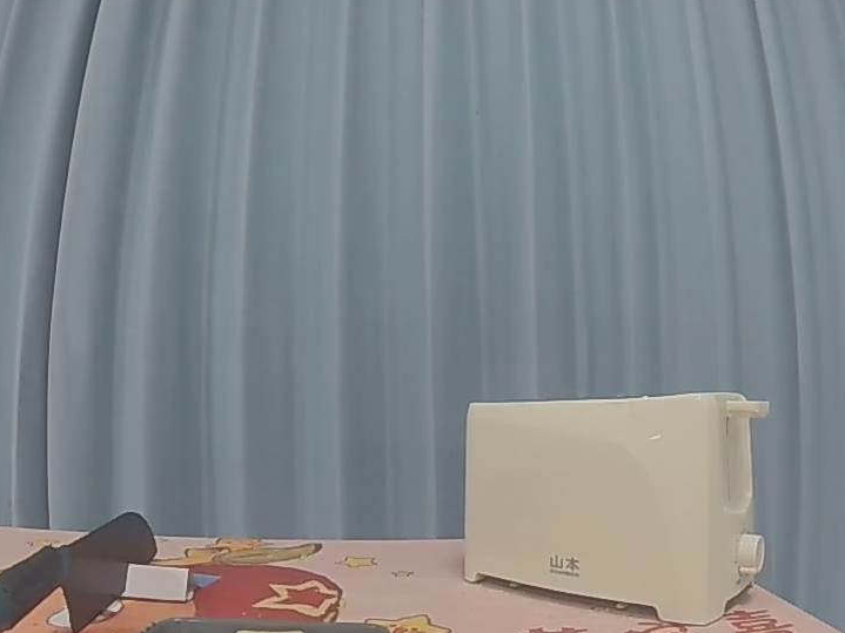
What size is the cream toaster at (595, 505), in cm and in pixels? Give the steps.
Actual size ≈ 23.2 cm
Edge pixels: (465, 502), (751, 509)
Apparent size = √((751 - 465)² + (509 - 502)²) = 286 px
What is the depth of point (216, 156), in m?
1.248
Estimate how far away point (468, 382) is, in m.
1.210
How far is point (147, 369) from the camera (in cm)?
118.9
